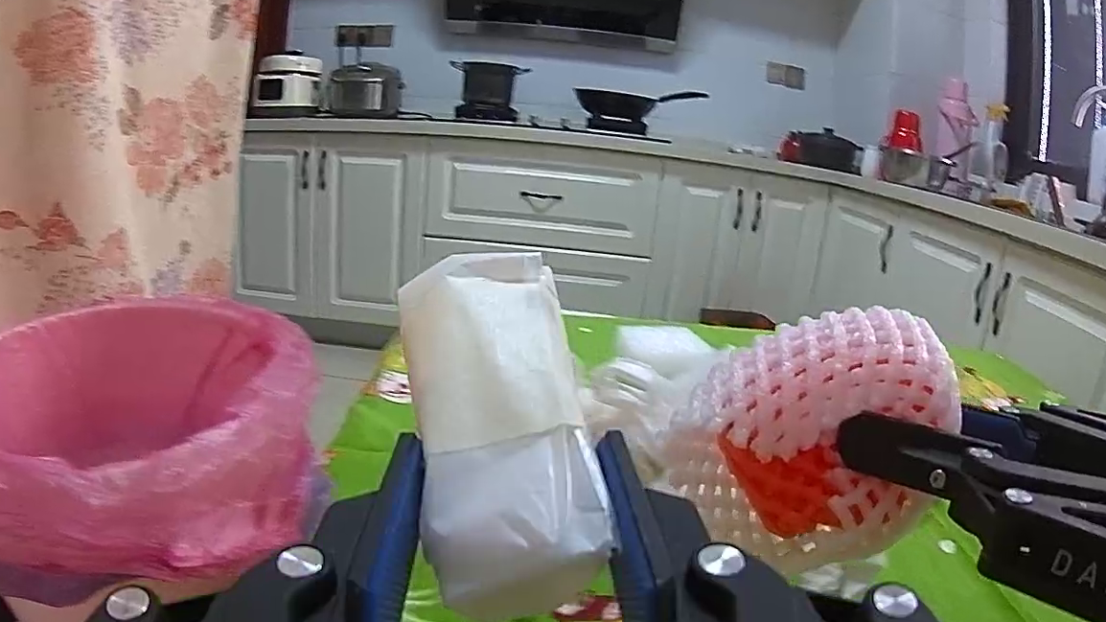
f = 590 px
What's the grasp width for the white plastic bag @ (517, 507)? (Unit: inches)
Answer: It's about 1.3 inches across.
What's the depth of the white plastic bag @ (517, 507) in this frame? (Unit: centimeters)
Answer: Estimated at 10.1 centimeters.
